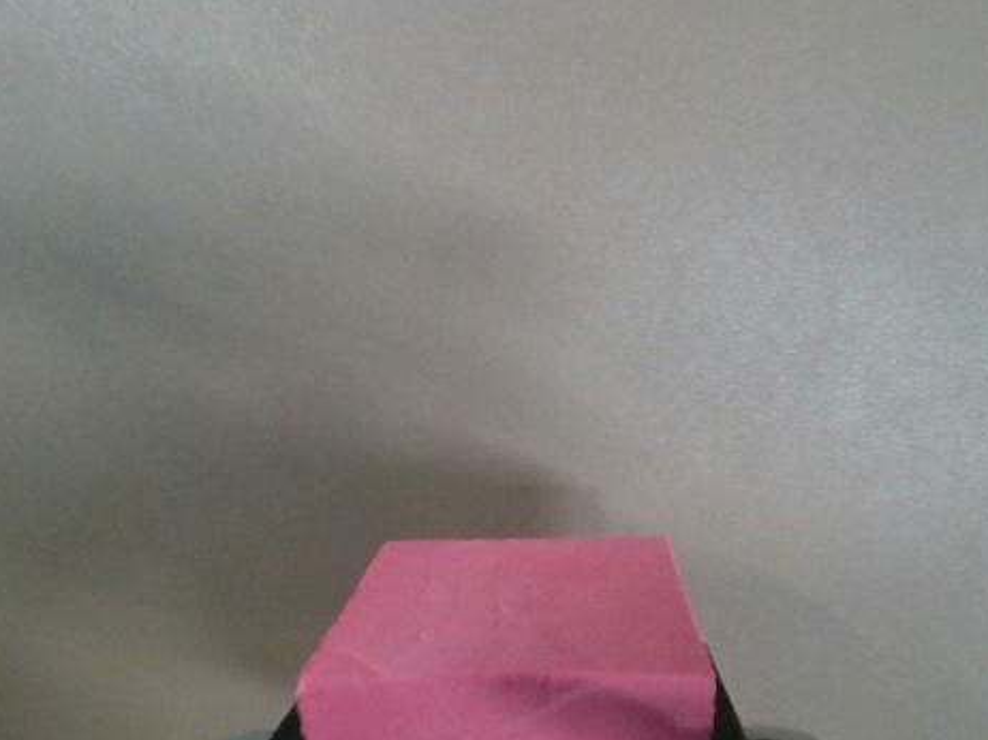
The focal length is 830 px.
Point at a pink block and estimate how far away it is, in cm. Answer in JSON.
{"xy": [507, 696], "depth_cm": 11.2}
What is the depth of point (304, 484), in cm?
21.2
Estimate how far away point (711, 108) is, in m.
0.204
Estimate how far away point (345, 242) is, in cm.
20.5
